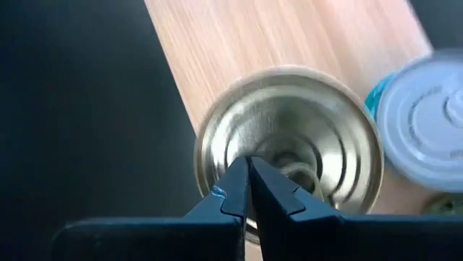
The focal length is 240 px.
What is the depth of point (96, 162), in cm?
26.7
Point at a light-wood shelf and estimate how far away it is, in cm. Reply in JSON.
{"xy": [290, 36], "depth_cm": 19.2}
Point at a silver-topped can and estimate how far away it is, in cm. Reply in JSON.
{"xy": [424, 124], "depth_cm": 14.7}
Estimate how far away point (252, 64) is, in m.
0.197
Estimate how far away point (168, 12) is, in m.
0.213
